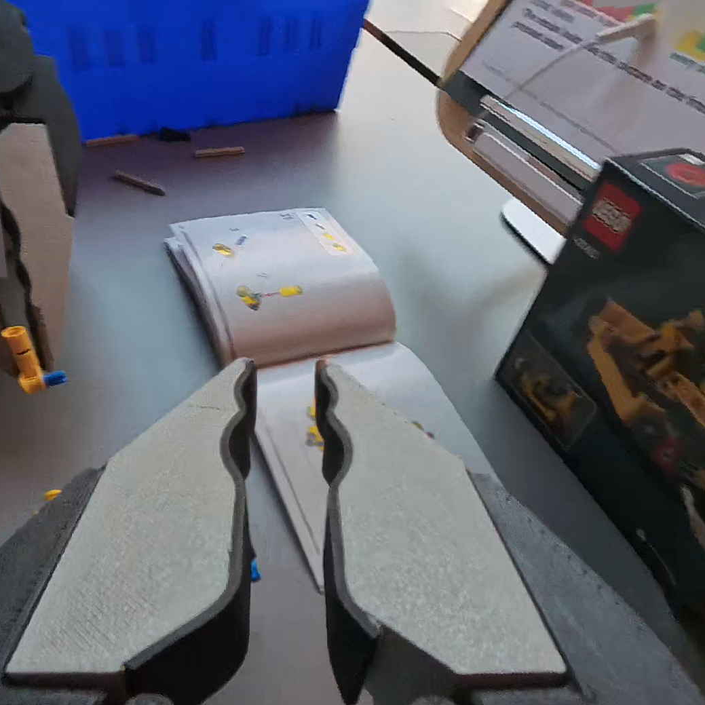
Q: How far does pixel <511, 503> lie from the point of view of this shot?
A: It's 9.1 centimetres away.
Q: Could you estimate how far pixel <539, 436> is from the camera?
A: About 29.1 centimetres.
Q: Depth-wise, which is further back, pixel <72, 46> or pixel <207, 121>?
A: It would be pixel <207, 121>.
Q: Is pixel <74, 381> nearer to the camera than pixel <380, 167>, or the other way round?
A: pixel <74, 381>
